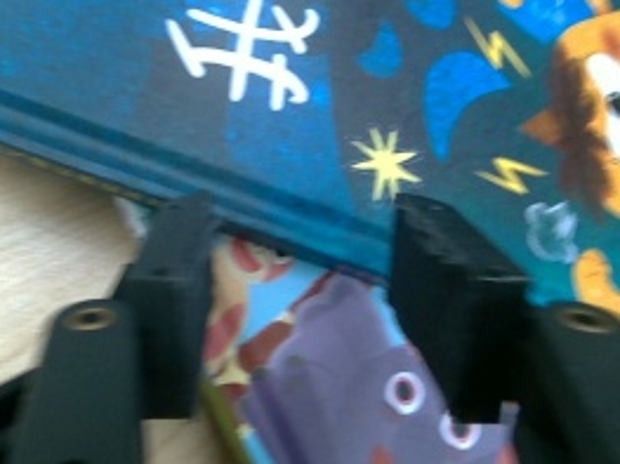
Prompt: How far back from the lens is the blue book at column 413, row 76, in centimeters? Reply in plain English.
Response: Estimated at 13.4 cm.

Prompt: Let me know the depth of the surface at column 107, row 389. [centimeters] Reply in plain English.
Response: Maybe 5.6 cm.

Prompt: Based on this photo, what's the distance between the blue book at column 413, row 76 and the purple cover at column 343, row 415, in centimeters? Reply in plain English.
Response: Looks like 8.5 cm.

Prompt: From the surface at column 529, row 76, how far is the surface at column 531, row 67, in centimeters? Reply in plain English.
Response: Just about 0.4 cm.

